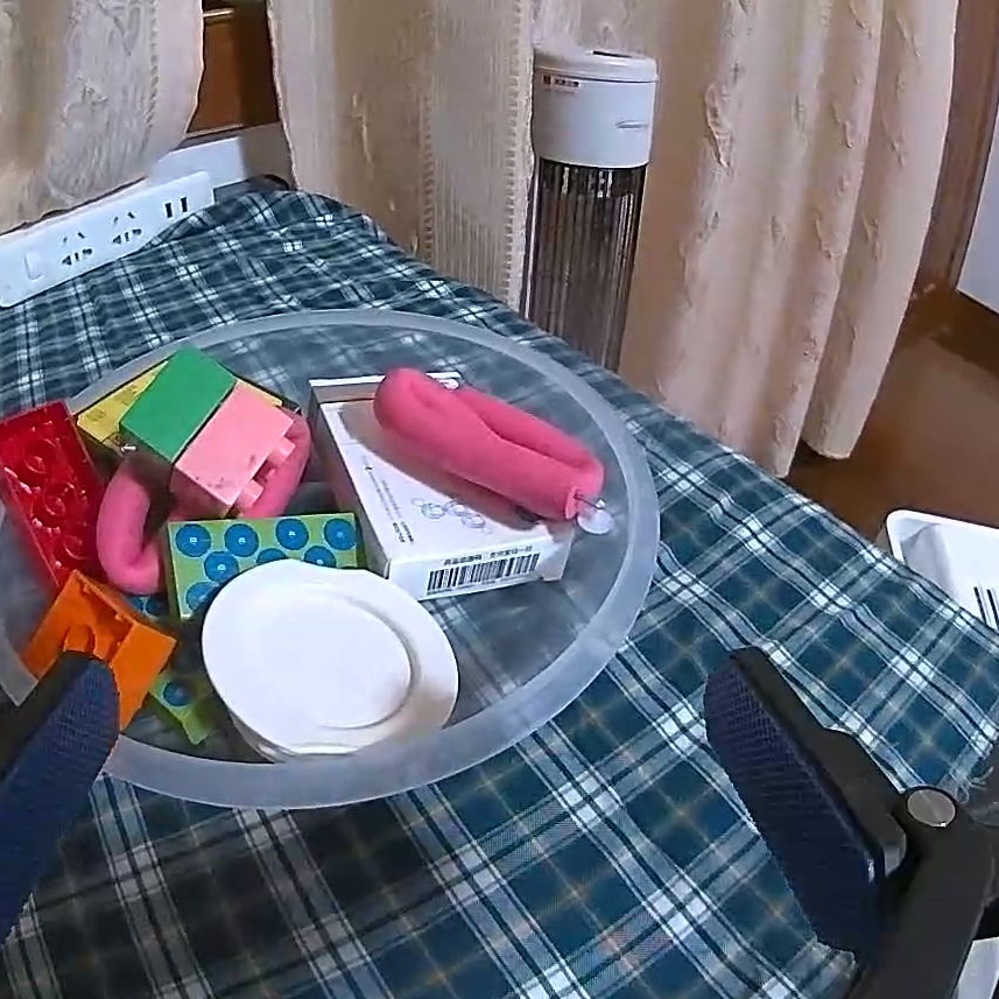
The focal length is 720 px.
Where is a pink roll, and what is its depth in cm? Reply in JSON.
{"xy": [489, 444], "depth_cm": 21.7}
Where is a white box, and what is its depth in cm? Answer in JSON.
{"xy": [448, 514], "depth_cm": 22.1}
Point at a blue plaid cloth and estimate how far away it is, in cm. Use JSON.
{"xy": [413, 910], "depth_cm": 14.7}
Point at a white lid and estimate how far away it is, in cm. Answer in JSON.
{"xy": [331, 660], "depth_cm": 17.9}
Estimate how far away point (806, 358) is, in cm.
112.5
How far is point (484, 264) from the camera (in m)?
0.605
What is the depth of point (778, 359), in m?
1.148
